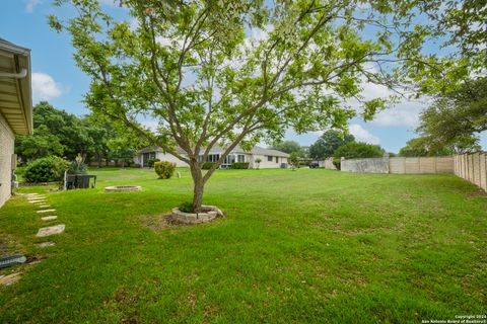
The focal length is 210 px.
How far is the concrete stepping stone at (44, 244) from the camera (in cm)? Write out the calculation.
Opposite edges: (37, 245), (55, 243)
Real size ≈ 34.7 cm
Size in pixels = √((55 − 37)² + (245 − 243)²) = 18 px
Depth = focal length × real size ÷ size in pixels = 210 × 34.7 ÷ 18 = 404.8 cm
